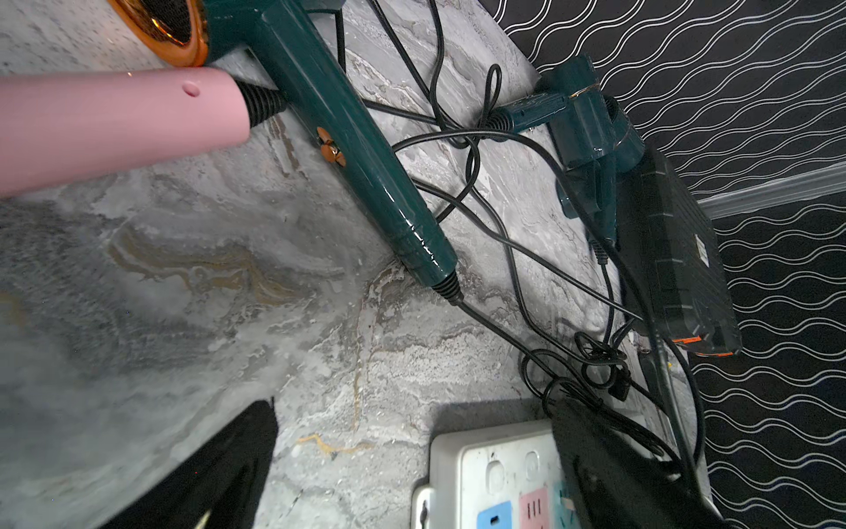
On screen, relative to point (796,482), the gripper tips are higher.
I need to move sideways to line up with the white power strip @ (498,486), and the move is 0.050 m right.
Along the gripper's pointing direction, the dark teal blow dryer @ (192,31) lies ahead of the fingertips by 0.085 m.
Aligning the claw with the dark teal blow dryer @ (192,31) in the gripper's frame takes 0.093 m left and 0.108 m up.
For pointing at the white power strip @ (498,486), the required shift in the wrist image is down.
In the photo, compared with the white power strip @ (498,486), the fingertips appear higher.
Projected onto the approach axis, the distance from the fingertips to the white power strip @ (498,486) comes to 0.039 m.
